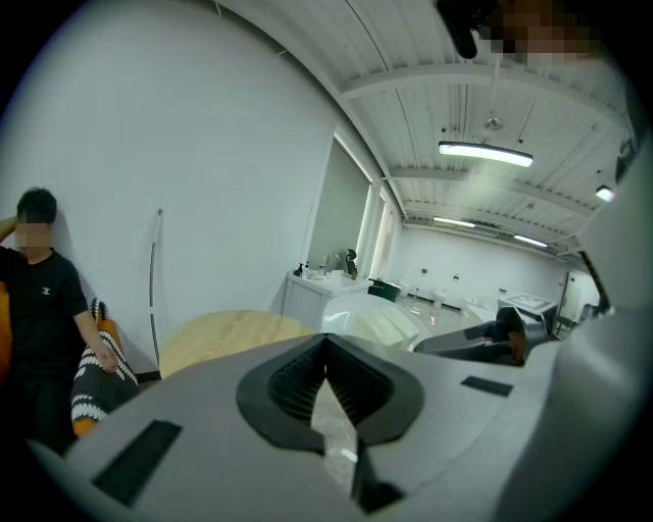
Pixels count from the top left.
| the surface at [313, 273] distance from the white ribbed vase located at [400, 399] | Can't see any white ribbed vase. |
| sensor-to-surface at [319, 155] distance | 1.37 m. |
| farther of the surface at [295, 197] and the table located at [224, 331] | The surface at [295, 197]. |
